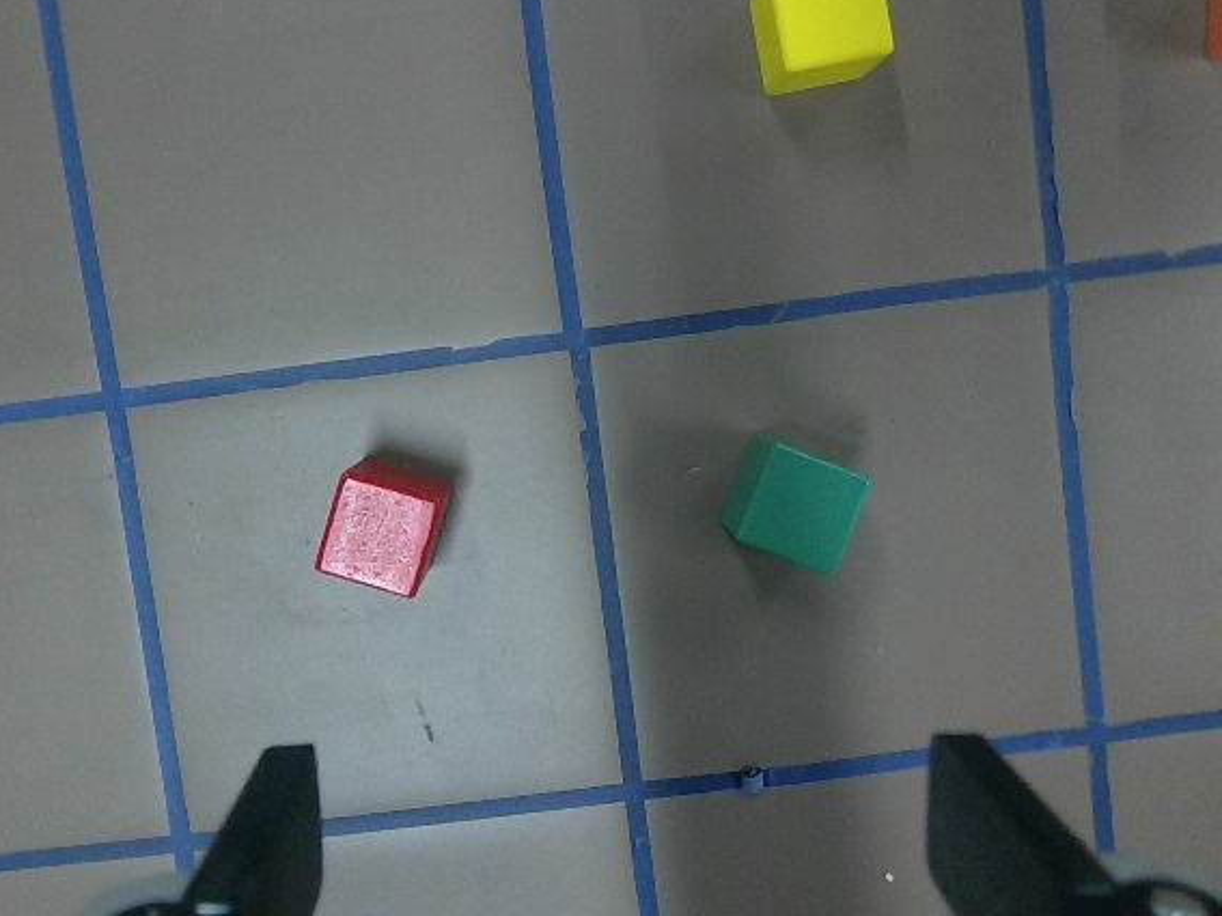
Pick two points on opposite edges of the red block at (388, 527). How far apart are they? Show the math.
True size ≈ 5.0 cm
Endpoints: (333, 510), (435, 542)
Size in the image = √((435 - 333)² + (542 - 510)²) = 107 px
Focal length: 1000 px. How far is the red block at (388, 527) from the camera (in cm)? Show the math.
Distance = focal length · true size / size in the image = 1000 · 5.0 / 107 = 46.7 cm
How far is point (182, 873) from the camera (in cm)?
52.7
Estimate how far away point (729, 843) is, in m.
0.520
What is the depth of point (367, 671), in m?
0.517
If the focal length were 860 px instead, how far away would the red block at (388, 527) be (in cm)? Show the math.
Distance = focal length · true size / size in the image = 860 · 5.0 / 107 = 40.2 cm
